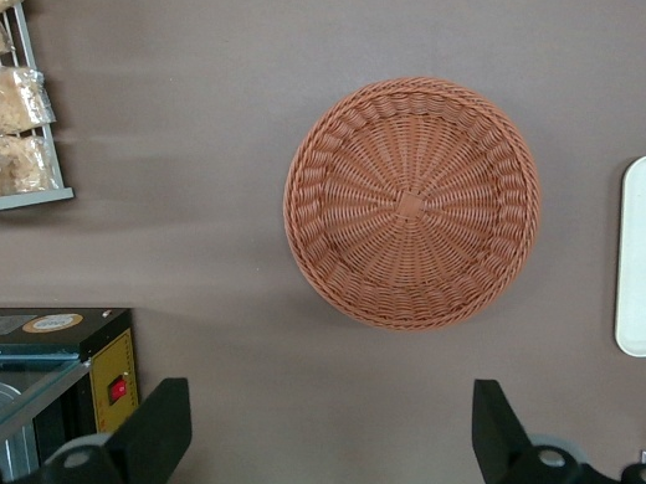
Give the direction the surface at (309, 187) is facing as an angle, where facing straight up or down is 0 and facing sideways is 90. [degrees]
Approx. 54 deg
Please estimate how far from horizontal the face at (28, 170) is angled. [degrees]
Approx. 8 deg
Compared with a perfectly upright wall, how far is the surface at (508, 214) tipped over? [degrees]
Approx. 39 deg
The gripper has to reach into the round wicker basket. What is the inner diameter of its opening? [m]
Approx. 0.275 m
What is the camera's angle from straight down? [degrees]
Approx. 13 deg
